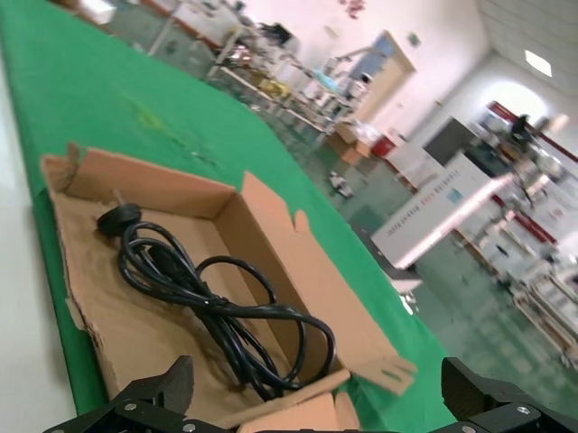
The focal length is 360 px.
### Estimate the camera's range to pixel column 359, row 52.
5.71 m.

### Which is nearer to us in this shot, pixel column 333, row 303 or pixel column 460, row 303?
Pixel column 333, row 303.

### At what distance from the camera does pixel column 347, row 408 appear?
0.34 m.

### Where along the depth axis is pixel column 445, row 113, counting from the camera?
6.22 m.

### how about pixel column 441, row 24, is it farther than 9 m from the camera
Reply YES or NO.
NO.

### Tell me the distance from the viewpoint to pixel column 471, row 118.
6.03 m.

### If you measured straight from pixel column 359, row 52 to pixel column 471, row 118 with a ruler, what would you get?
2.24 m.

